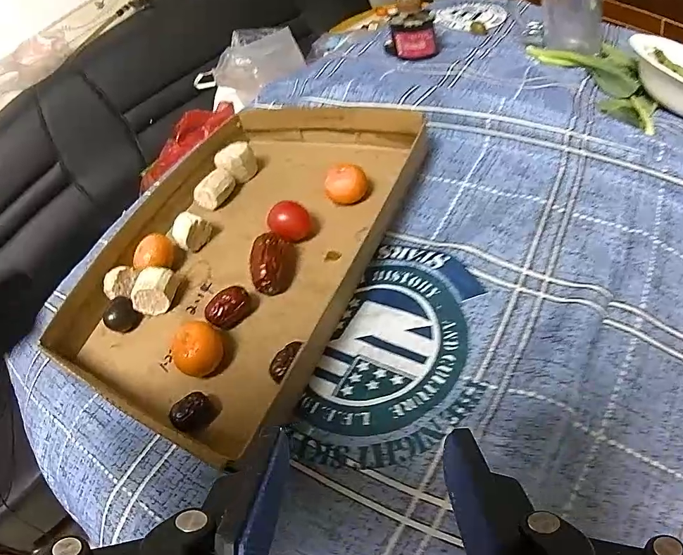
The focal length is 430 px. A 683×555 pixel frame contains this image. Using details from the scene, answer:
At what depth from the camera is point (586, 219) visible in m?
0.280

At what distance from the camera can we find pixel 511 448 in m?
0.189

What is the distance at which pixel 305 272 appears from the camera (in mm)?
298

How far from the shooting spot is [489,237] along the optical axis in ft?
0.924

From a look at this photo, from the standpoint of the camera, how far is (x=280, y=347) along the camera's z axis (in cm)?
26.2

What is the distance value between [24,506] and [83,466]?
752 mm

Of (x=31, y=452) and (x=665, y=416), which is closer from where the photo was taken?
(x=665, y=416)

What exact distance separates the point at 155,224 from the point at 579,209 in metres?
0.349

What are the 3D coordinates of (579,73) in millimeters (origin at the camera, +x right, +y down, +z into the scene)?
(275, -251, 417)

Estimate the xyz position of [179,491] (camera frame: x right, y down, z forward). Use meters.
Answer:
(-0.094, 0.119, 0.212)

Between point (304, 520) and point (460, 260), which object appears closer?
point (304, 520)

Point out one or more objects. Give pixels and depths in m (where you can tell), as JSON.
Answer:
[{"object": "red tomato", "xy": [289, 220], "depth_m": 0.303}, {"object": "glass mug", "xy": [571, 3]}, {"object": "flat cardboard tray", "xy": [405, 170], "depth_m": 0.311}, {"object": "dark jar", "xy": [412, 36], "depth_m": 0.479}]

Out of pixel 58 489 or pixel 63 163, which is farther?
pixel 63 163

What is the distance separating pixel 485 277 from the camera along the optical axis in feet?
0.871

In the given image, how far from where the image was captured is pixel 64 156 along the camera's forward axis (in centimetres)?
93.5

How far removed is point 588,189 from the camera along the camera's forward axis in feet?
0.973

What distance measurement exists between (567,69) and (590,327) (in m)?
0.372

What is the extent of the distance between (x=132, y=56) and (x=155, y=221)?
36.24 inches
